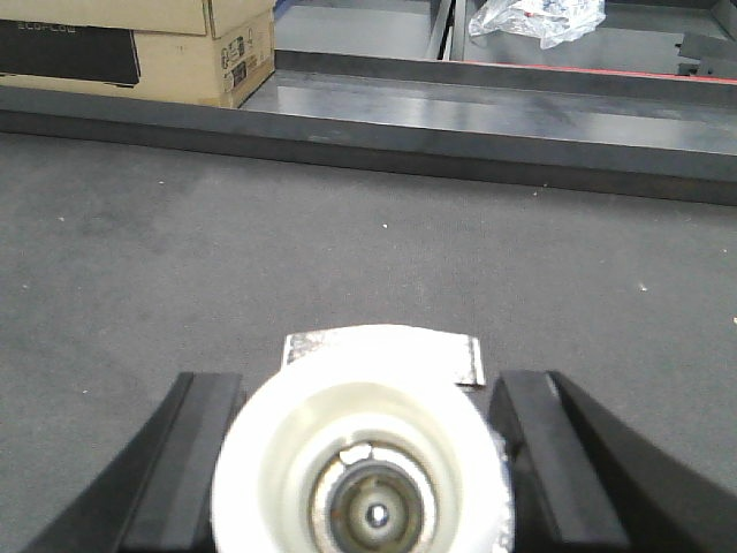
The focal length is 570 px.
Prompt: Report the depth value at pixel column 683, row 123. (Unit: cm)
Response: Around 86.8 cm

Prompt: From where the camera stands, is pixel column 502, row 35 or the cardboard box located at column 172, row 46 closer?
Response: The cardboard box located at column 172, row 46

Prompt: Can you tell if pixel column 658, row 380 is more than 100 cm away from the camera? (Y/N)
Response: N

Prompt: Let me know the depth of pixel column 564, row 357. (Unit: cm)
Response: Around 57.9 cm

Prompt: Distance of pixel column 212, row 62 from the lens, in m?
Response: Around 0.756 m

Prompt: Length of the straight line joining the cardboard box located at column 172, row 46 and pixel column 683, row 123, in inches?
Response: Around 29.3 in

